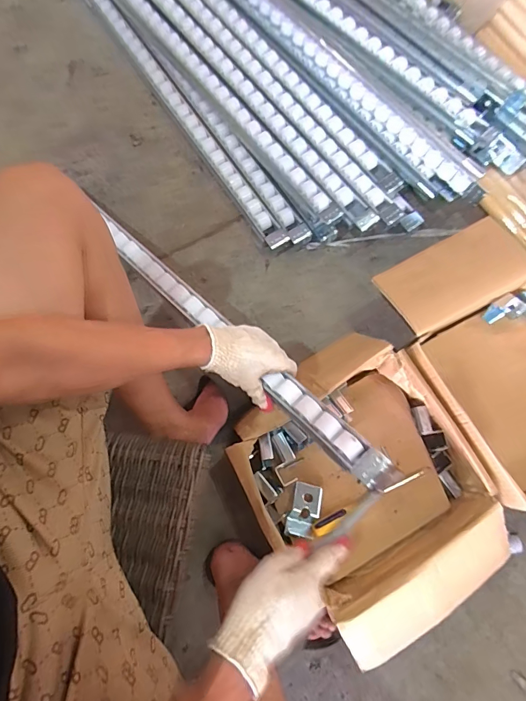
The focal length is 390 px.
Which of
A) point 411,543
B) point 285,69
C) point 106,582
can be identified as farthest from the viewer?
point 285,69

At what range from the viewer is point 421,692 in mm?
622

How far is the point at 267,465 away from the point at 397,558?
0.25m

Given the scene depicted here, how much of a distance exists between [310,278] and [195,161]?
37.5 cm

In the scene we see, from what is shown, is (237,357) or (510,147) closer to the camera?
(237,357)

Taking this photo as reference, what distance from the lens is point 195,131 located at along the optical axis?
875mm

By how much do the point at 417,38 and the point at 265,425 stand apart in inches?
34.56

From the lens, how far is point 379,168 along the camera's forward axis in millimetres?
837

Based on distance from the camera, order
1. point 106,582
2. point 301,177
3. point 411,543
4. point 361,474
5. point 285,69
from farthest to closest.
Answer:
1. point 285,69
2. point 301,177
3. point 411,543
4. point 361,474
5. point 106,582

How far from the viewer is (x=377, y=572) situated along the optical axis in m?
0.59

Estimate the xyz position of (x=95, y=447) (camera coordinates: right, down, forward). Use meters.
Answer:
(-0.194, 0.113, 0.449)

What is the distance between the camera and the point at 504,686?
630 millimetres

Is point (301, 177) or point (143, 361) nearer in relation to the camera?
point (143, 361)

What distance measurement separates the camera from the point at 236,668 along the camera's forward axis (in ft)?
1.12

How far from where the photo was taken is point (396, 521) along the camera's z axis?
64.4cm

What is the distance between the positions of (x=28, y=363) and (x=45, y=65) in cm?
108.1

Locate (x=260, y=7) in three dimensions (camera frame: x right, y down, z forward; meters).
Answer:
(-0.007, -0.777, 0.901)

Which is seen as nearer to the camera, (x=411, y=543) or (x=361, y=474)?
(x=361, y=474)

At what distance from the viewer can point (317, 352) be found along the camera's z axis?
779 mm

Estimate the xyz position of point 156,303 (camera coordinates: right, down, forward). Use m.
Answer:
(-0.213, -0.094, 0.785)

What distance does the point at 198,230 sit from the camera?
83.5cm

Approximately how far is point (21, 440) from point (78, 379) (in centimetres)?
9.4

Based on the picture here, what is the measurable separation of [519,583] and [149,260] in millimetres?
872
